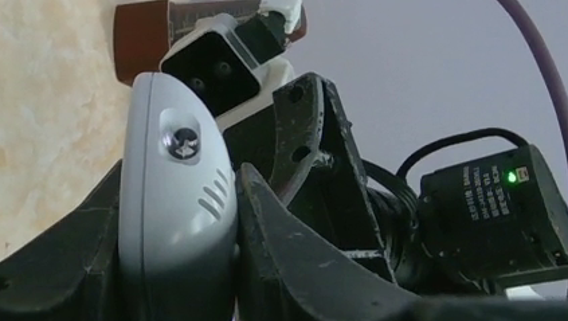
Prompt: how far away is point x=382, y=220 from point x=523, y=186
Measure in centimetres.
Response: 6.2 centimetres

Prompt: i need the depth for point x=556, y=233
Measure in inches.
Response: 10.6 inches

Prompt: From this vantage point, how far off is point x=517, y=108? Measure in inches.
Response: 31.6 inches

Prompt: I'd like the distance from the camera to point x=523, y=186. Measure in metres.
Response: 0.276 metres

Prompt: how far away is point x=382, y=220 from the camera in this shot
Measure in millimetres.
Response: 279 millimetres

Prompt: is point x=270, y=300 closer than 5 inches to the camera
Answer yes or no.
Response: yes

